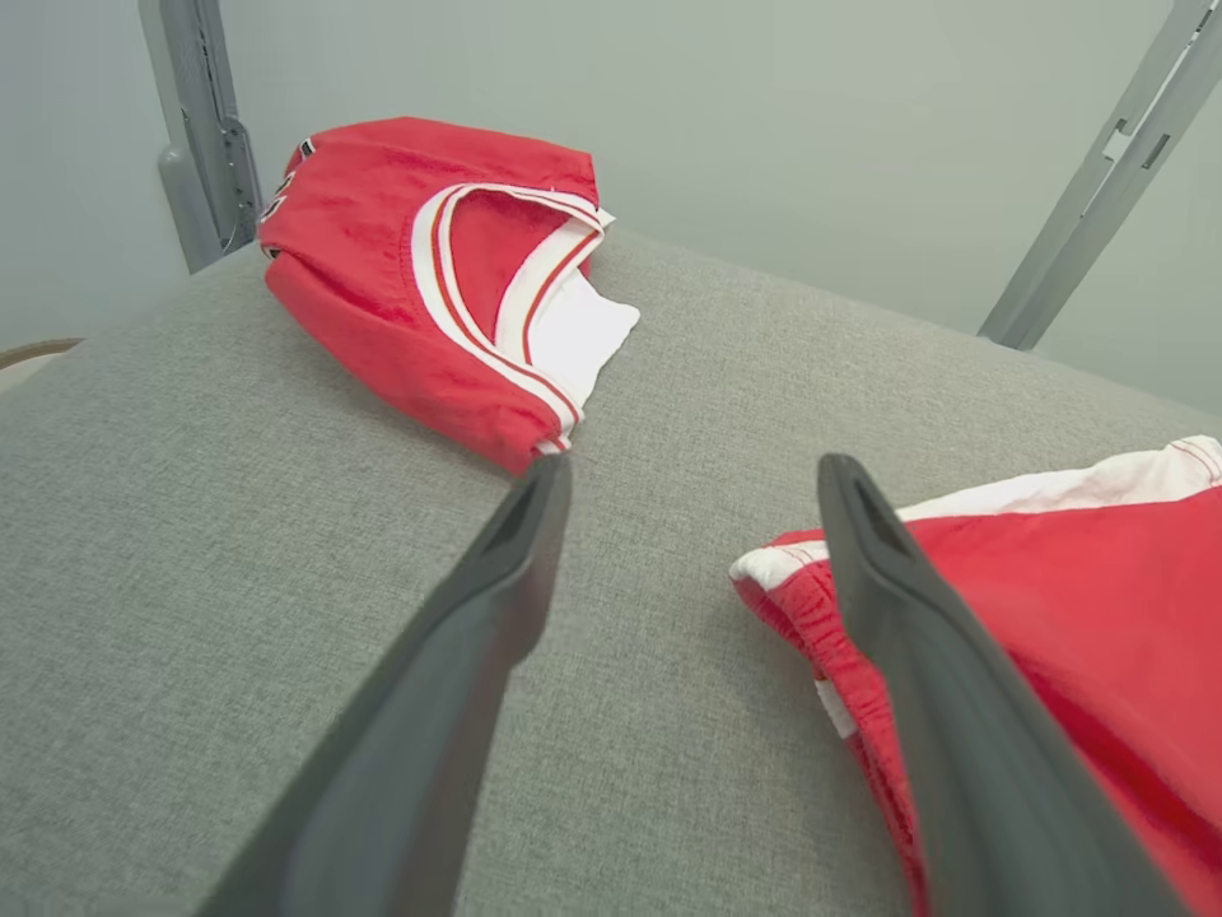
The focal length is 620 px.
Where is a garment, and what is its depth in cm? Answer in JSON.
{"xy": [433, 220], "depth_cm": 28.1}
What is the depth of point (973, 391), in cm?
38.0
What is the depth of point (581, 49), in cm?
64.3
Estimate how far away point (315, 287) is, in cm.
24.6
